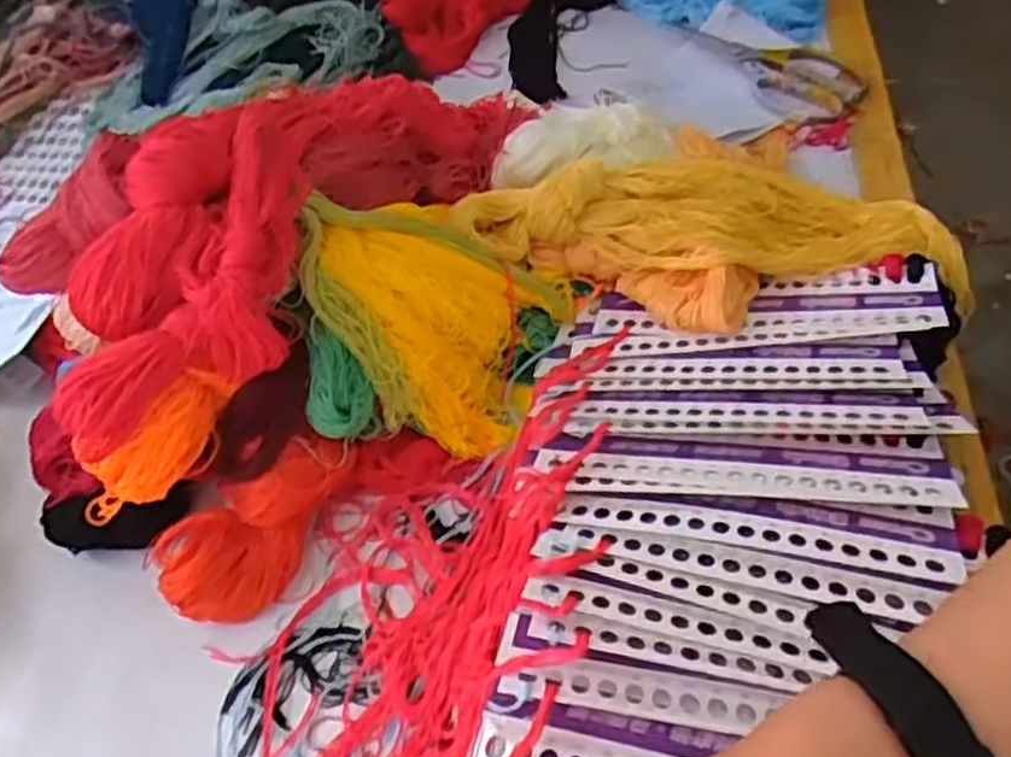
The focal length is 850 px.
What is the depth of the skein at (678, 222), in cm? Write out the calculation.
Edge pixels: (454, 206), (967, 267)
True span ≈ 41.1 cm
Span in pixels = √((967 - 454)² + (267 - 206)²) = 517 px
Distance from the camera = focal length · true span / span in pixels = 850 · 41.1 / 517 = 67.6 cm
